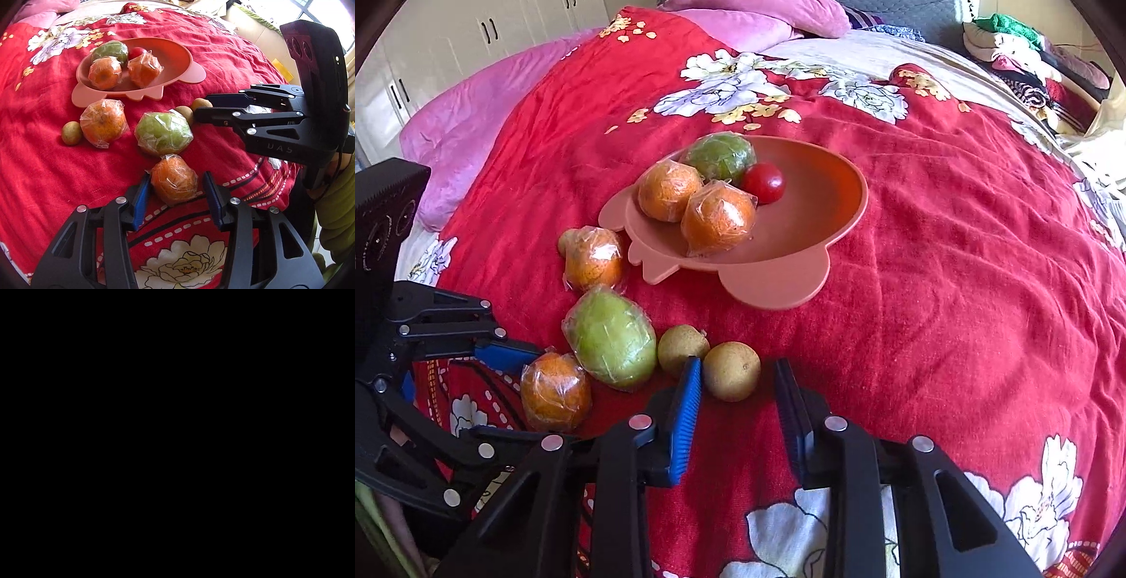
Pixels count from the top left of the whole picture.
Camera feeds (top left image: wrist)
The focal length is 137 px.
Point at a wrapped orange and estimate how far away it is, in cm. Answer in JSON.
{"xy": [173, 182], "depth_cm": 9.3}
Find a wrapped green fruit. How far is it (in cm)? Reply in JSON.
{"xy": [163, 132], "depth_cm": 10.5}
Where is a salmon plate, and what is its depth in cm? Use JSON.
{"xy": [177, 57], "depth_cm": 17.4}
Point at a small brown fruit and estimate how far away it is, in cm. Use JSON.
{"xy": [72, 132], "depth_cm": 9.5}
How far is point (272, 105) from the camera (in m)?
0.13
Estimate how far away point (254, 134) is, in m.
0.08
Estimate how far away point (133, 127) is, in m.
0.13
